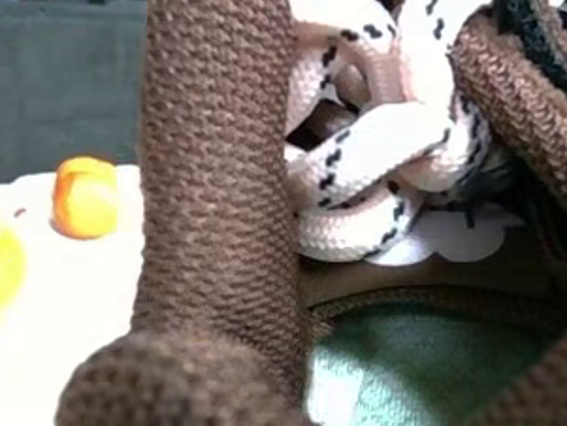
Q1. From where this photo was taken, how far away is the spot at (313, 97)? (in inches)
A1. 2.7 inches

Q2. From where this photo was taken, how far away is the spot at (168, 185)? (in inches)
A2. 2.4 inches

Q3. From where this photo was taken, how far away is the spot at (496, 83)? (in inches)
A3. 2.5 inches

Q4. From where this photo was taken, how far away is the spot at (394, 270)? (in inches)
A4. 3.0 inches

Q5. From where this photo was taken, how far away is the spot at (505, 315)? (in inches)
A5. 2.9 inches

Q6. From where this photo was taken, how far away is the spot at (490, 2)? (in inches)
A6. 2.7 inches

